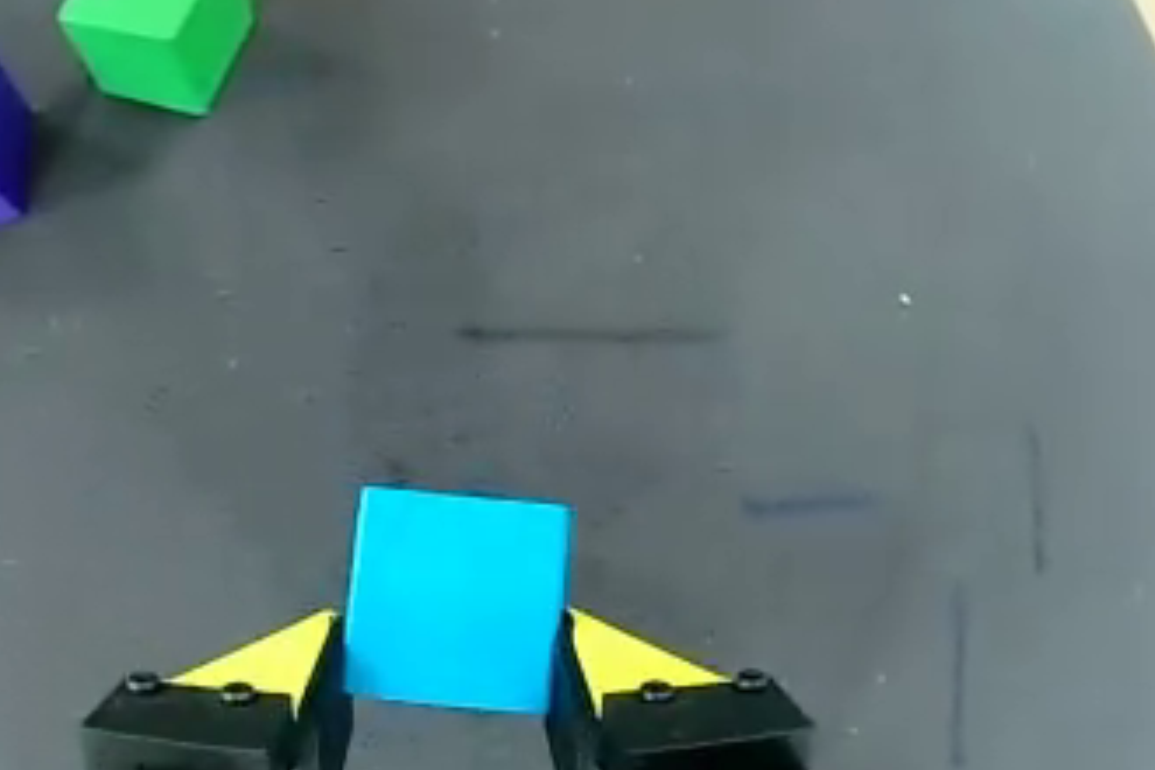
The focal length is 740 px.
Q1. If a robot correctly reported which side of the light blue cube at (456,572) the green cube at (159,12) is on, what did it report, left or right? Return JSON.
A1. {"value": "left"}

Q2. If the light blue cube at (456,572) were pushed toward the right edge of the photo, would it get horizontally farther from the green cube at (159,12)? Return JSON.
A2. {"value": "yes"}

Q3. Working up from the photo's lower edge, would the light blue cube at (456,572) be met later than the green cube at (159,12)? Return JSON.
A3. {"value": "no"}

